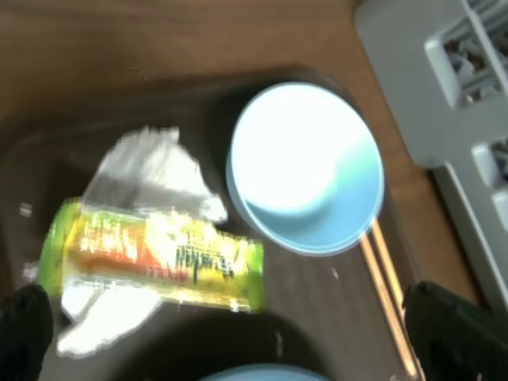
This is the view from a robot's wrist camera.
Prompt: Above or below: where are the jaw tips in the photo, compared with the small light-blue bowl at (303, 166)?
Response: Below.

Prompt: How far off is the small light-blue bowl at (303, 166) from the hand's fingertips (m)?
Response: 0.235 m.

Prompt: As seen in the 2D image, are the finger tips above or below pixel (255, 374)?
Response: Above.

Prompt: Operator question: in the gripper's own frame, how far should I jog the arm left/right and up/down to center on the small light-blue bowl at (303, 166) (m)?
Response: 0.063 m to the right, then 0.067 m down.

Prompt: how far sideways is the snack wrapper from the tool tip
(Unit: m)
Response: 0.041 m to the left.

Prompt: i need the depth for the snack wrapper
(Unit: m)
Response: 0.237 m.

